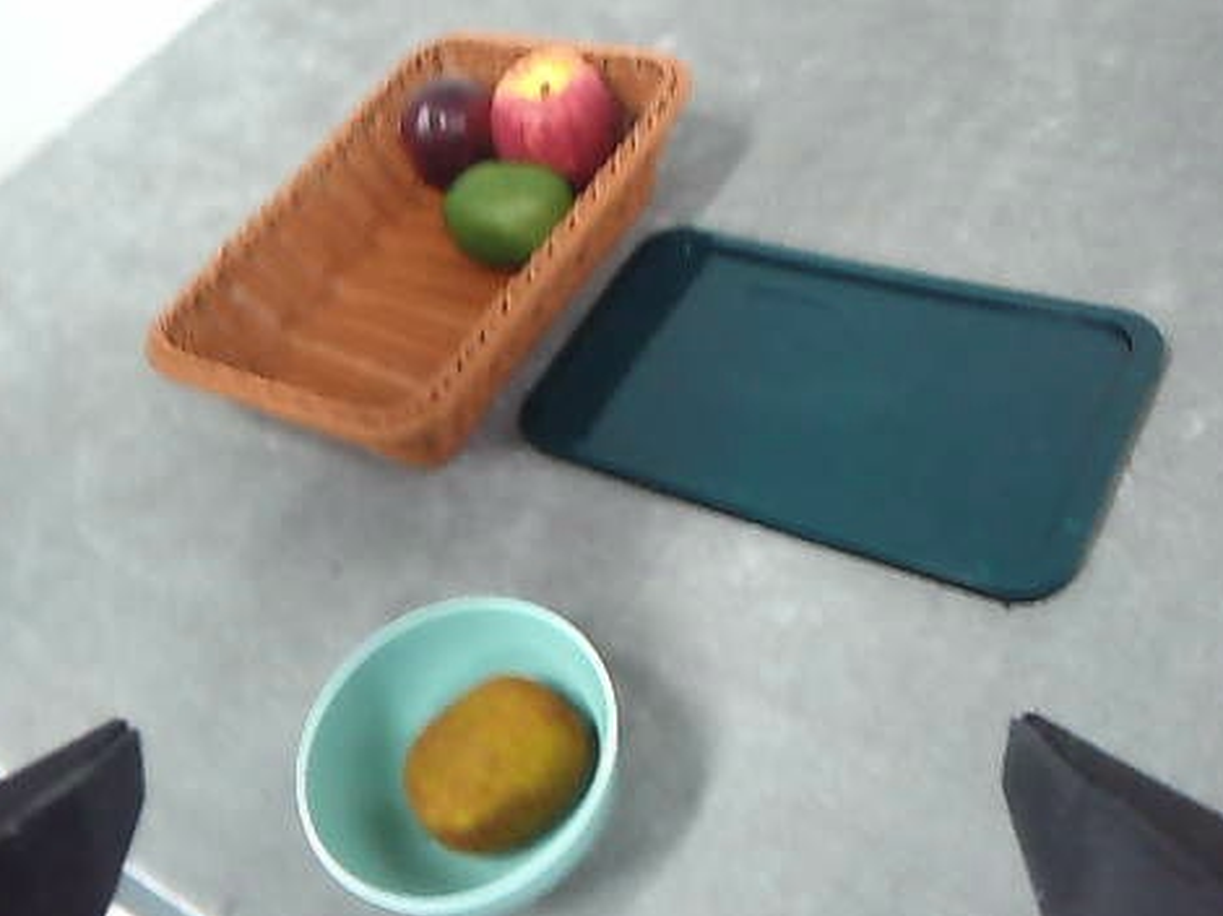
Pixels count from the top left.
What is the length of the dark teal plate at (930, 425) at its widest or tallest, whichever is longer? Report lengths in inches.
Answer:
10.4 in
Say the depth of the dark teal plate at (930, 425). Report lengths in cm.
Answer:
52.2 cm
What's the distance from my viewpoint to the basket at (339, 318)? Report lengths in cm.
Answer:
65.8 cm
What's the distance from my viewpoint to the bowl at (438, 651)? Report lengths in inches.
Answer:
18.5 in
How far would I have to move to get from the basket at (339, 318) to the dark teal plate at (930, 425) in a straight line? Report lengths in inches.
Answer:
12.9 in
